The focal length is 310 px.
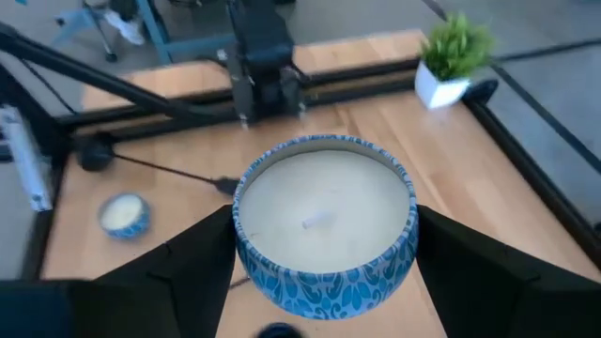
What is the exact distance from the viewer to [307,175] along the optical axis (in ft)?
0.369

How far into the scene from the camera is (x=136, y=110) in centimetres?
53.8

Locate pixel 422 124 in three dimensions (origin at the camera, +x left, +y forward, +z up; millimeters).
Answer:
(-222, 550, 77)

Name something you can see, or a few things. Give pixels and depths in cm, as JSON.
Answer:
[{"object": "blue patterned tin", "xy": [324, 221], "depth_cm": 9.8}]

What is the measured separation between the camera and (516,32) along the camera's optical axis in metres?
2.211

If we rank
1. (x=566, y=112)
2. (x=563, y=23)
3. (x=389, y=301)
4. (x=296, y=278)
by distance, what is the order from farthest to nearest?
(x=563, y=23), (x=566, y=112), (x=389, y=301), (x=296, y=278)

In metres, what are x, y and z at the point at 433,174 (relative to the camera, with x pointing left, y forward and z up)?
(-0.215, 0.488, -0.012)

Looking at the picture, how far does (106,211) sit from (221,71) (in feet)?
1.154

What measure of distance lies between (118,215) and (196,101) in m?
0.244

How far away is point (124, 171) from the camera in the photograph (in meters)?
0.490

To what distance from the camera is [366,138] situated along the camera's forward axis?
1.743 feet

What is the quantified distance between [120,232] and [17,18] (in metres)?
2.650

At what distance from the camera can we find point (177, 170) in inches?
19.33

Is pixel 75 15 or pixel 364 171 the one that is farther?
pixel 75 15

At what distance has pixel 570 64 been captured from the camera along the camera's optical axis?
1.997m

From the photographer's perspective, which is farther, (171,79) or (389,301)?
(171,79)

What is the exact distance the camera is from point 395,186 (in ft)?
0.339

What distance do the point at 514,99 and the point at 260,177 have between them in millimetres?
2155
